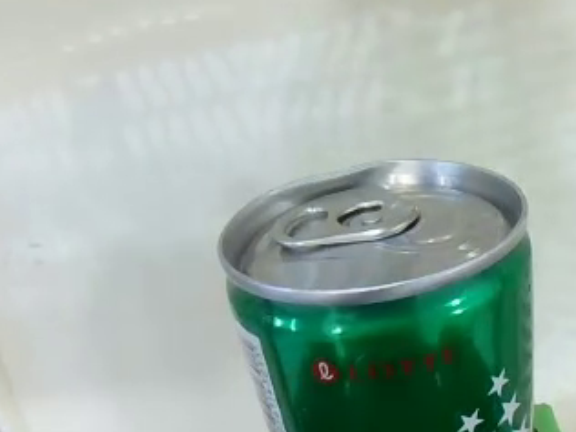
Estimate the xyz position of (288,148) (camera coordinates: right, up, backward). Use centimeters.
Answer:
(0.0, 3.1, -30.2)

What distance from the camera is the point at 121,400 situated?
351mm

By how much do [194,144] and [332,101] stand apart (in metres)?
0.068

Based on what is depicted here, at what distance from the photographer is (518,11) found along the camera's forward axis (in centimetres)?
26.8

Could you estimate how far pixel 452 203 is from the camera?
0.405 ft

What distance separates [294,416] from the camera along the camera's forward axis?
0.114 m

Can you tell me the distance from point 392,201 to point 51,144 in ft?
0.795

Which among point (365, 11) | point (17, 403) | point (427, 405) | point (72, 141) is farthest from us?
point (17, 403)

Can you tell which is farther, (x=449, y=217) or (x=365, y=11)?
(x=365, y=11)

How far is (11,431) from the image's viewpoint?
1.184 ft

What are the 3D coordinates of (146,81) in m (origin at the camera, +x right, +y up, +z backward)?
(-0.068, 0.064, -0.305)

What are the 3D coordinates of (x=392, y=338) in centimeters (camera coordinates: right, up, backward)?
(1.6, -1.9, -10.0)

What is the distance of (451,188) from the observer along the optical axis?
0.131 meters

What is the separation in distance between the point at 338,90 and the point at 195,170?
3.03 inches

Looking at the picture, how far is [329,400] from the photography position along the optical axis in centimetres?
10.7

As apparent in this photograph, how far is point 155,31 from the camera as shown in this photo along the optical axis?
29.9 centimetres

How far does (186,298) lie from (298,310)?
0.232 m

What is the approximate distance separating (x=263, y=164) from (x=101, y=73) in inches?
3.62

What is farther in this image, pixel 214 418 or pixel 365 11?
pixel 214 418

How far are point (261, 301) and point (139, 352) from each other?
250mm

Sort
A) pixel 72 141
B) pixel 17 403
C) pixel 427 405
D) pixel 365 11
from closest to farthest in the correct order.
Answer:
pixel 427 405, pixel 365 11, pixel 72 141, pixel 17 403

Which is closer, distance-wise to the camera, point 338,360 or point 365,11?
point 338,360

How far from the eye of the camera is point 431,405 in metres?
0.104
